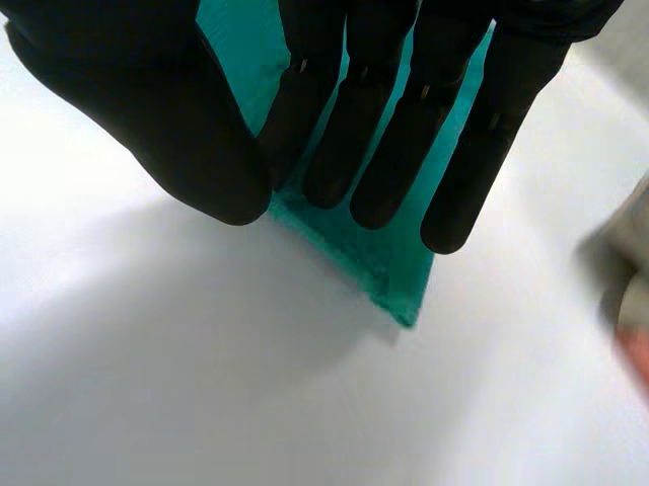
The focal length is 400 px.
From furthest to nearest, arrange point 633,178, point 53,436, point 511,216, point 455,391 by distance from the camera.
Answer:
point 633,178
point 511,216
point 455,391
point 53,436

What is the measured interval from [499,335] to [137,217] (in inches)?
6.15

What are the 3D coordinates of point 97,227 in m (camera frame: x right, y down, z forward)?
(-0.076, -0.004, 0.135)

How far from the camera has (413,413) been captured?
0.144 m

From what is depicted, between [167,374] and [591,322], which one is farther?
[591,322]

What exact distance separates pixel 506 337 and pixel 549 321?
3.2cm

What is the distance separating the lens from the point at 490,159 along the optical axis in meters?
0.118

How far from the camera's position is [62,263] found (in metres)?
0.126

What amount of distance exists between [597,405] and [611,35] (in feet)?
1.610

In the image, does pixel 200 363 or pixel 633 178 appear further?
pixel 633 178

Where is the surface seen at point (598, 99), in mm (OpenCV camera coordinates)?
(286, -144, 407)

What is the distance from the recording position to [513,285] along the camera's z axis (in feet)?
0.638

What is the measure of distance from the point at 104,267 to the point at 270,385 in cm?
6.6

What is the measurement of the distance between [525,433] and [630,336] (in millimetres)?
84

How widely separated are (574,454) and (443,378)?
64 millimetres

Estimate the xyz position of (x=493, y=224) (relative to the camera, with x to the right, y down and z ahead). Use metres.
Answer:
(0.092, -0.008, 0.212)

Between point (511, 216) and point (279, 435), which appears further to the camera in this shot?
point (511, 216)

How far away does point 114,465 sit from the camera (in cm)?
10.8

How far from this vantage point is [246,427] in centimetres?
12.3

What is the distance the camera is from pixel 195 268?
0.140 metres

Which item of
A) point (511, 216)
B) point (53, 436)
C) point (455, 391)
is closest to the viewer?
point (53, 436)

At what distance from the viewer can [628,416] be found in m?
0.180

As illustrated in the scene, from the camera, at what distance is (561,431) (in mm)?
163
